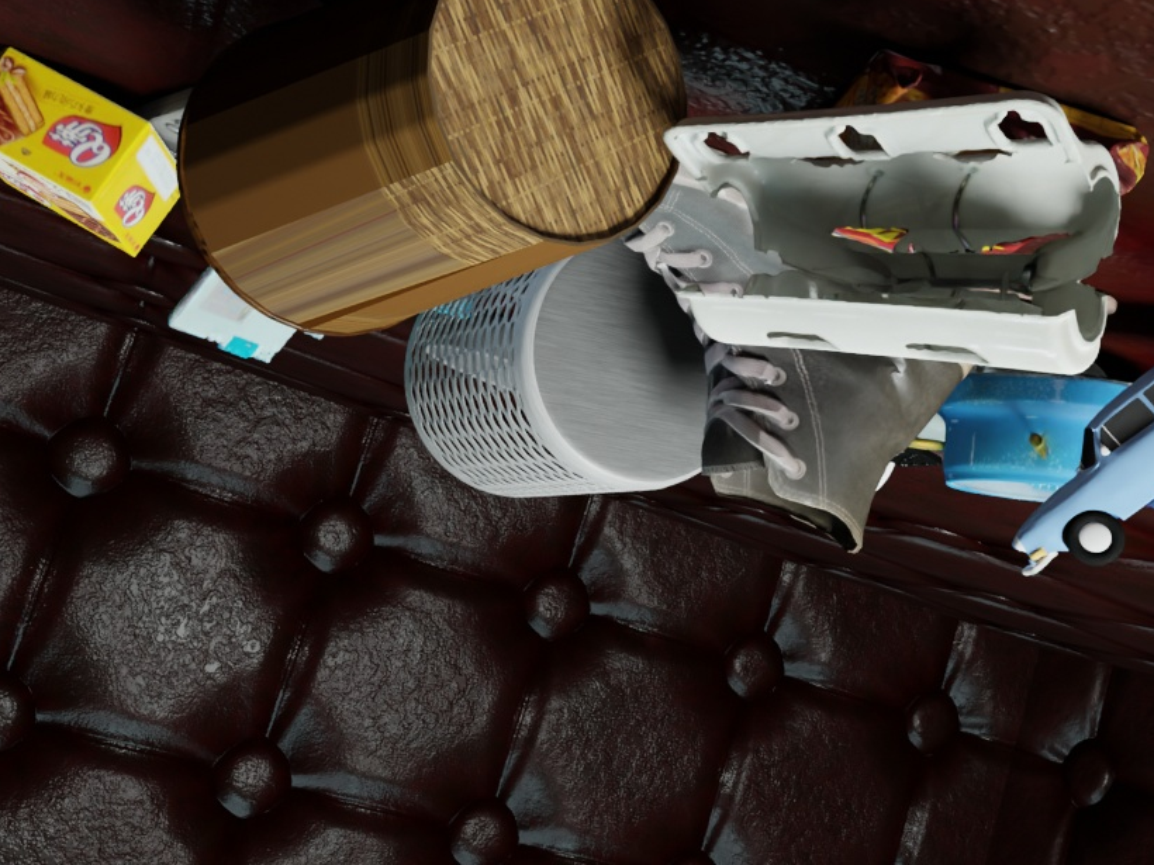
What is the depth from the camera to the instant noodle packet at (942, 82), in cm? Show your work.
Opposite edges: (835, 101), (1132, 190)
Real size across the line of sight ≈ 11.1 cm
Size in pixels = √((1132 − 835)² + (190 − 101)²) = 310 px
Focal length ≈ 1290 px
Depth = focal length × real size ÷ size in pixels = 1290 × 11.1 ÷ 310 = 46.2 cm
